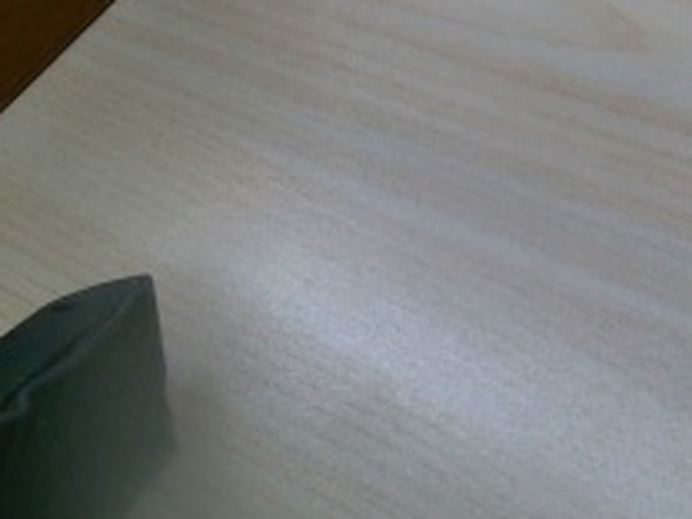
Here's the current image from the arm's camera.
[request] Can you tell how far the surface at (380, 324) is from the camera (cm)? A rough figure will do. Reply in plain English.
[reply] From the lens, the surface at (380, 324) is about 10 cm away.
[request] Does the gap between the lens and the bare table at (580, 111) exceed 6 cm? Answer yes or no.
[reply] Yes.
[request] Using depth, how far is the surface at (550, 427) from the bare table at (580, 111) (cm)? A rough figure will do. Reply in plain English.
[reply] The surface at (550, 427) and the bare table at (580, 111) sit about 5 cm from each other.
